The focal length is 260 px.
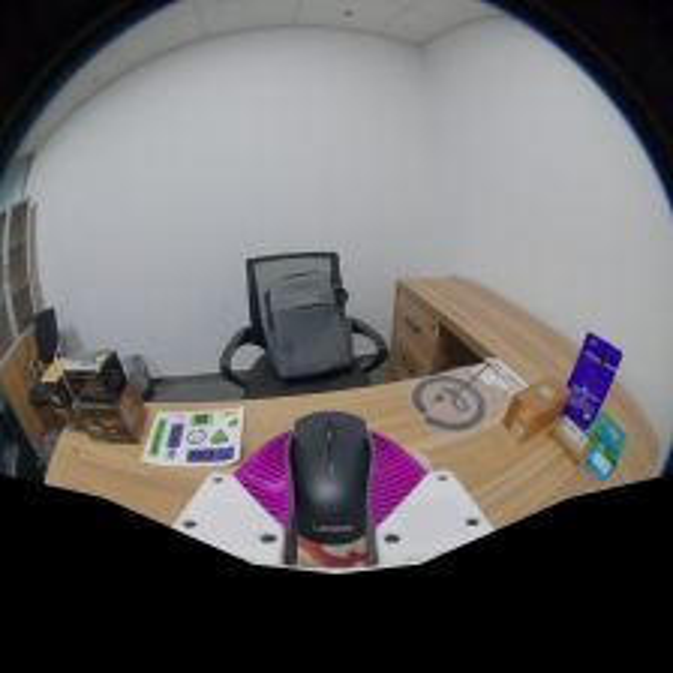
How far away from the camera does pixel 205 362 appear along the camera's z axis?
64.05 inches

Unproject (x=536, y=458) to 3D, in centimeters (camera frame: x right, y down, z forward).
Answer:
(36.2, 22.3, 32.8)

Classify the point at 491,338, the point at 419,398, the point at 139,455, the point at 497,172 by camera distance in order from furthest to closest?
the point at 497,172 → the point at 491,338 → the point at 419,398 → the point at 139,455

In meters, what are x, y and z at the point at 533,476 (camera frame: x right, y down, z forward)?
(0.333, 0.239, 0.295)

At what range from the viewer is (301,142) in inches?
45.65

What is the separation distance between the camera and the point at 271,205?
1.299 meters

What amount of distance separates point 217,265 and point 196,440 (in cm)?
123.0

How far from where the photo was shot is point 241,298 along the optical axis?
1500mm

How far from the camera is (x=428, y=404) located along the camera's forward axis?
0.487m

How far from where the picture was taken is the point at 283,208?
52.06 inches

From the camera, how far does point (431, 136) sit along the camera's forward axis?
1.262m

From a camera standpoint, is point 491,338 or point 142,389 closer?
point 491,338

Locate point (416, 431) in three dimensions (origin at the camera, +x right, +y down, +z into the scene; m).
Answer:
(0.139, 0.168, 0.427)

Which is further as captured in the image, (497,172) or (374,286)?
(374,286)

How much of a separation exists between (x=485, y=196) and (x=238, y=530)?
152.8cm

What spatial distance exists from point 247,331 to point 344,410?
741mm

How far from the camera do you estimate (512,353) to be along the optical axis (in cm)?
65.3

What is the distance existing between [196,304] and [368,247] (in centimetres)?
110.4

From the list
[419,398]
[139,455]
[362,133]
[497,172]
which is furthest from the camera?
[362,133]

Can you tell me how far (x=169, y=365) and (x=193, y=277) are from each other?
667 mm

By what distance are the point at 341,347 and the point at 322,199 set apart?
0.877m

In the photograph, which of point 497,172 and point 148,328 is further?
point 148,328

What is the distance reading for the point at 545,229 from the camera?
0.766m
